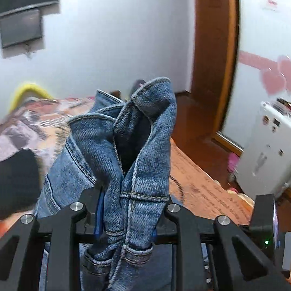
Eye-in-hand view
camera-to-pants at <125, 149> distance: 0.11 m
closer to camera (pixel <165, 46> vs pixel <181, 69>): Pixel <165, 46>
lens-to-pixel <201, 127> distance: 1.75 m
